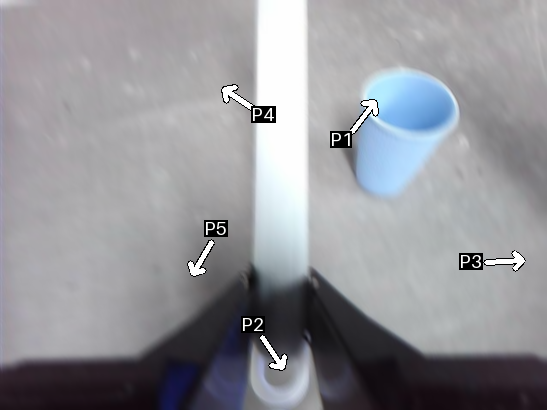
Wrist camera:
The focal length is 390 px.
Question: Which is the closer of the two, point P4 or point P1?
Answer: point P1

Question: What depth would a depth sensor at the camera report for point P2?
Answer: 0.128 metres

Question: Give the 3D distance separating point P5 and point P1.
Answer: 0.235 metres

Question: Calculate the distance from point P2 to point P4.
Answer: 0.433 metres

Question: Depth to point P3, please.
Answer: 0.379 metres

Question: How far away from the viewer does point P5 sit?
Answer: 0.359 metres

